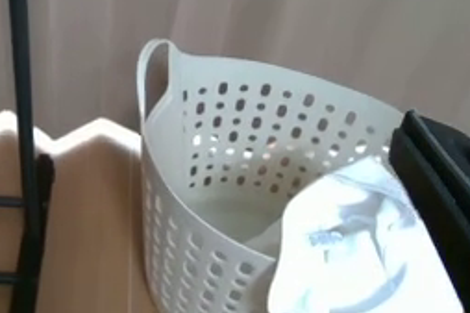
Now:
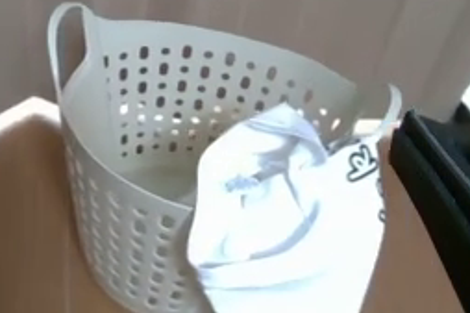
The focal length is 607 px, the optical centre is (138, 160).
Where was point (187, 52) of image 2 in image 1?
[266, 91]
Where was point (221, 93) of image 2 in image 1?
[295, 133]
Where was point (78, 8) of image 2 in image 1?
[165, 44]
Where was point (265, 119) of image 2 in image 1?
[351, 173]
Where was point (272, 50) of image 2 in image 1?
[354, 95]
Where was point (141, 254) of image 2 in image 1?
[213, 295]
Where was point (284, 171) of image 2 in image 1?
[370, 228]
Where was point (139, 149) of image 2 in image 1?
[207, 180]
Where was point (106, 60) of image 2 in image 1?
[185, 94]
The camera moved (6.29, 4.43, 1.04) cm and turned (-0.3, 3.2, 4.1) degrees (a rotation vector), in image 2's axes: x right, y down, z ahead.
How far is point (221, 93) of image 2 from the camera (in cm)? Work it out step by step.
In image 1: (295, 133)
Lens distortion: small
Without the rotation = (295, 133) rotated by (0.3, -3.2, -4.1) degrees = (257, 120)
Parallax in x = 257 - 221 = 36 px
Pixels from centre = 257 - 138 = 119 px
Depth = (focal length * move right - pixels from centre * move ahead) / parallax = (607 * 6.29 - 119 * 1.04) / 36 = (3818.03 - 123.76) / 36 = 3694.27 / 36 = 102.6 cm
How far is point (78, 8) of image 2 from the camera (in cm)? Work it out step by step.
In image 1: (165, 44)
Lens distortion: small
Without the rotation = (165, 44) rotated by (0.3, -3.2, -4.1) degrees = (123, 40)
Parallax in x = 123 - 78 = 45 px
Pixels from centre = 123 - 138 = -15 px
Depth = (focal length * move right - pixels from centre * move ahead) / parallax = (607 * 6.29 - (-15) * 1.04) / 45 = (3818.03 - (-15.6)) / 45 = 3833.63 / 45 = 85.2 cm
